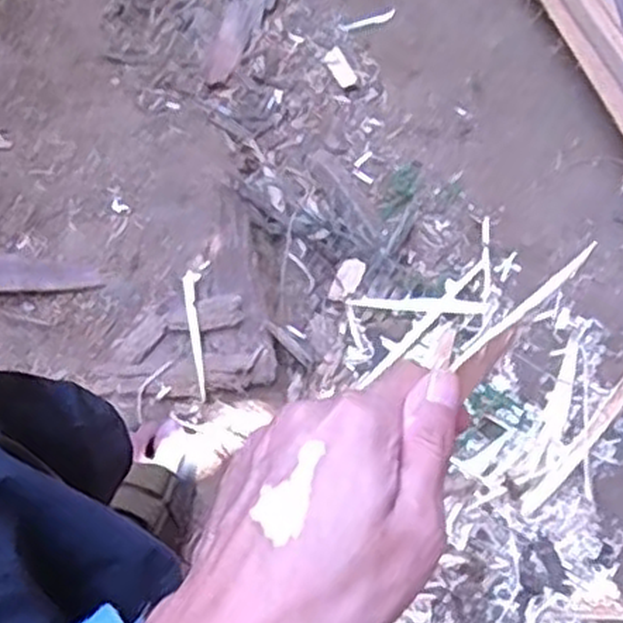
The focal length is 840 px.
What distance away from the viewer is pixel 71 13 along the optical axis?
3.902 feet

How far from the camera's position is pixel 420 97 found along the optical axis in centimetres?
112.2

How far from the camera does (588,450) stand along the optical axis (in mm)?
844

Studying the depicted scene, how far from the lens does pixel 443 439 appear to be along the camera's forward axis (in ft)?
1.012

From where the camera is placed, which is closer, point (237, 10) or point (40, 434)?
point (40, 434)

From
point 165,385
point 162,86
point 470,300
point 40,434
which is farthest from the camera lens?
point 162,86

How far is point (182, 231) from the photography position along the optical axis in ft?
3.084

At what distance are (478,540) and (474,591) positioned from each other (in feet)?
0.179

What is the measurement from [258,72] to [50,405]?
76.6cm

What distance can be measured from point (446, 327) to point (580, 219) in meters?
0.188

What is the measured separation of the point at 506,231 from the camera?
98.7 cm

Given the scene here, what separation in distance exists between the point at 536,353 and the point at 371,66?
1.605 feet

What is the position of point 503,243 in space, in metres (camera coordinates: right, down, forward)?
(0.222, -0.079, 0.983)

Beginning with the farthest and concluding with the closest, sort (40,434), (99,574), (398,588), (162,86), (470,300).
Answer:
(162,86)
(470,300)
(40,434)
(99,574)
(398,588)

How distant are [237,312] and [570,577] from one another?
16.39 inches

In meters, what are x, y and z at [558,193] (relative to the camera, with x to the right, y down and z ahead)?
(0.280, -0.133, 0.970)

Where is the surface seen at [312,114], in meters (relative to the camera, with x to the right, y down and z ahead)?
(0.001, -0.263, 1.130)

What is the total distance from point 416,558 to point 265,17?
106.1cm

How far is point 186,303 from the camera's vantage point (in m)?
0.870

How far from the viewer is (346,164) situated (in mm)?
1088

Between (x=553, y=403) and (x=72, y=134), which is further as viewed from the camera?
(x=72, y=134)

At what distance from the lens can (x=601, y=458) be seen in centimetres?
84.1

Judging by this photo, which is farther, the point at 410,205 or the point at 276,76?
the point at 276,76
